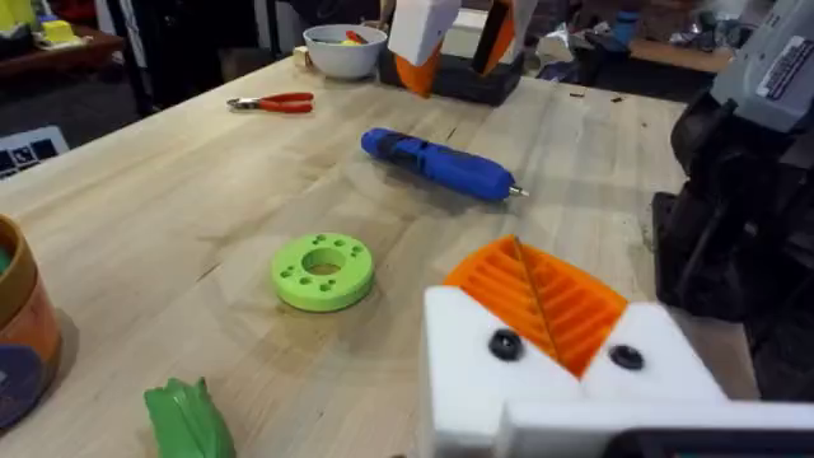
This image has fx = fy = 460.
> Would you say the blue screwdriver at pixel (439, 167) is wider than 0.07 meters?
no
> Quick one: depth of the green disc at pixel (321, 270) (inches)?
around 16.7 inches
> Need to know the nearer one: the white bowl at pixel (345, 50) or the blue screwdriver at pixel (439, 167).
the blue screwdriver
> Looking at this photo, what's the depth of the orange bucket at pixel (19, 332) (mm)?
around 278 millimeters
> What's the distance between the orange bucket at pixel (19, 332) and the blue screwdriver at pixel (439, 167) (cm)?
around 40.2 centimeters
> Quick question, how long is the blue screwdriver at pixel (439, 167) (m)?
around 0.213 meters
